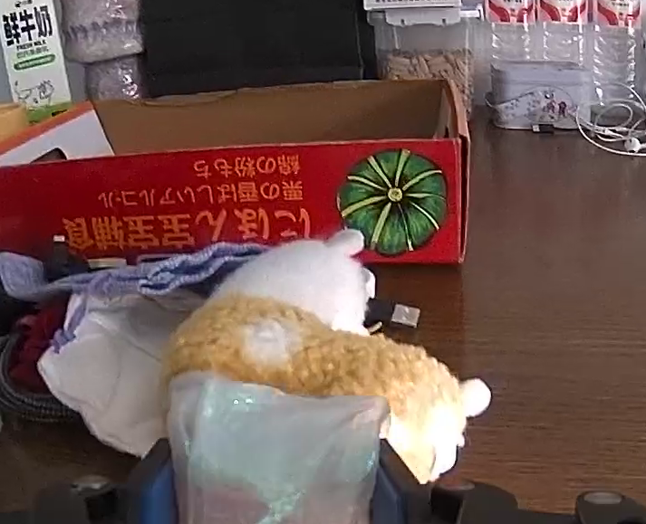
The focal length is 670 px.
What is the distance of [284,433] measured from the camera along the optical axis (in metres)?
0.128

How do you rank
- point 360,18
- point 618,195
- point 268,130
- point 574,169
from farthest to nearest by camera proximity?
1. point 360,18
2. point 268,130
3. point 574,169
4. point 618,195

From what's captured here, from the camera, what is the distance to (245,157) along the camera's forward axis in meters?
0.361

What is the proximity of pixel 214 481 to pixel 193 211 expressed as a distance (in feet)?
0.893

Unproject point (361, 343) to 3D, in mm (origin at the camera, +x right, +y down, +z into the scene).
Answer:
(12, 26, 216)

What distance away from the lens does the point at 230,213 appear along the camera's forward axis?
37.8 cm

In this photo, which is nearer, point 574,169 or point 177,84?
point 574,169

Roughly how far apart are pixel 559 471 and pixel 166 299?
0.166 meters

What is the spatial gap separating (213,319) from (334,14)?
0.553 metres

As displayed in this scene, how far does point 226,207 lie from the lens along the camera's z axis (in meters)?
0.377

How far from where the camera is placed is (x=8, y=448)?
25.1 centimetres

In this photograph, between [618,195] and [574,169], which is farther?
[574,169]

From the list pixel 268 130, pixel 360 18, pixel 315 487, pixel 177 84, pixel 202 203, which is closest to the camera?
pixel 315 487

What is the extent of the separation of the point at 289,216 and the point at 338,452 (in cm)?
25.6

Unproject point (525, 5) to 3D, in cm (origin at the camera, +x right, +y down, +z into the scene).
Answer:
(23.2, -29.2, 70.5)

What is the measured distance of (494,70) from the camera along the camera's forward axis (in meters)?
0.680

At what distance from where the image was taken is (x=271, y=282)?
0.253 meters

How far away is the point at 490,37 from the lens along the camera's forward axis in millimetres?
725

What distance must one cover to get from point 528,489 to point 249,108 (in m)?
0.441

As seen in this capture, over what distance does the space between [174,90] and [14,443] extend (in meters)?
0.597

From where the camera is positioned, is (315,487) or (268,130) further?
(268,130)

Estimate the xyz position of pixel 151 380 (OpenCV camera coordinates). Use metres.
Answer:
(-0.065, 0.045, 0.249)

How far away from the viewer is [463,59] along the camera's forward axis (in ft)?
2.246
